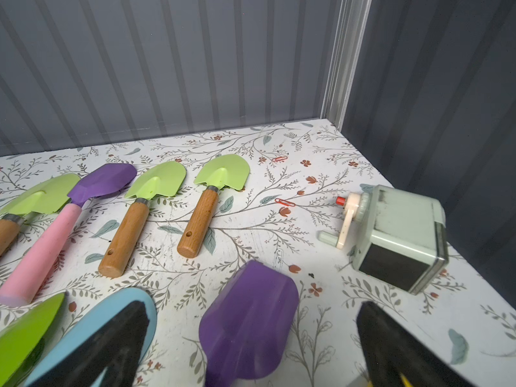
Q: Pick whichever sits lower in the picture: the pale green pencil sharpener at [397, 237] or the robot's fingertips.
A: the robot's fingertips
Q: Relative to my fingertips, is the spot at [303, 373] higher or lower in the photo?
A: lower
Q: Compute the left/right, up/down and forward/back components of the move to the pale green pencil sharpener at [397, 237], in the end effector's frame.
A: right 11.7cm / down 2.6cm / forward 8.3cm
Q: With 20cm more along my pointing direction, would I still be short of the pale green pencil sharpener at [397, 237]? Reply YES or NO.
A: NO
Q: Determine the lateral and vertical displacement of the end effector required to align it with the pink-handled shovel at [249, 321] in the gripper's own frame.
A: left 0.4cm / down 7.0cm
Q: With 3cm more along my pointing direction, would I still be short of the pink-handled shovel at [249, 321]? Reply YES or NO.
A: YES
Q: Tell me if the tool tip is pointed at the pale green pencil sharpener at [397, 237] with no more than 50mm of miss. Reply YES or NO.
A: NO
